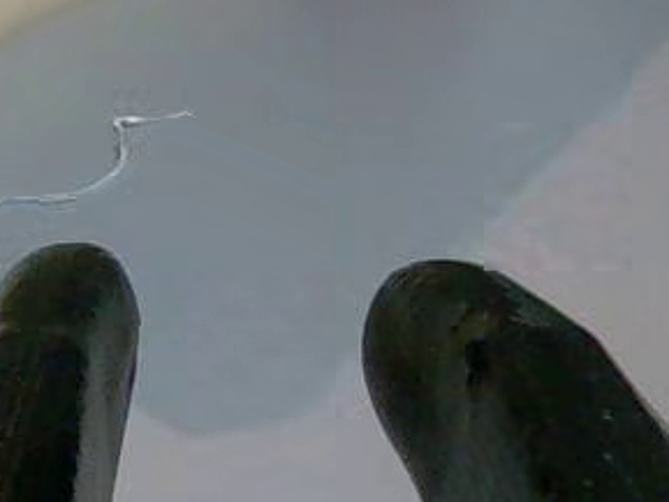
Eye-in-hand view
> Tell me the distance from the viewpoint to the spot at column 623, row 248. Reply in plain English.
I'd say 12.0 inches.
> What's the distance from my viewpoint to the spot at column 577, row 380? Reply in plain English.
Roughly 3.0 inches from the viewpoint.
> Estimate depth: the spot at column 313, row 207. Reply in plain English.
Close to 13.5 inches.
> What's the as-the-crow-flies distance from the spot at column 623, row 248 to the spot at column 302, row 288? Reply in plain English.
About 3.9 inches, straight-line.
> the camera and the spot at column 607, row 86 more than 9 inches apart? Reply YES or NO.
YES.
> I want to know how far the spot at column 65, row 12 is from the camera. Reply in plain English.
Somewhere near 21.4 inches.
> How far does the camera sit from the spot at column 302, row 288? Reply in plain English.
12.0 inches or so.
